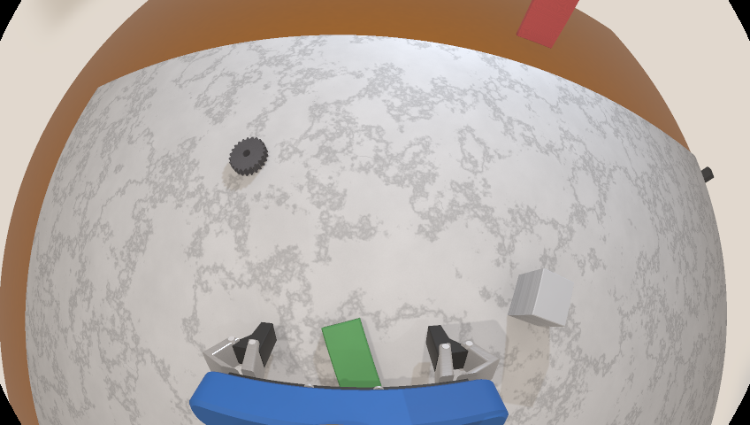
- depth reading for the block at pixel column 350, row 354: 15 centimeters.
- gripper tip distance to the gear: 16 centimeters.
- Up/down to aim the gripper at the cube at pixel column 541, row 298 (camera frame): Up.
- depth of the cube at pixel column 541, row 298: 15 centimeters.
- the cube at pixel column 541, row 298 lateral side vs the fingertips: Right.
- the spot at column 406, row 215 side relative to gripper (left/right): Right.
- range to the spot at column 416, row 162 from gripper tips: 15 centimeters.
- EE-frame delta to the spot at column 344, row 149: 1 centimeter left, 12 centimeters up and 9 centimeters forward.
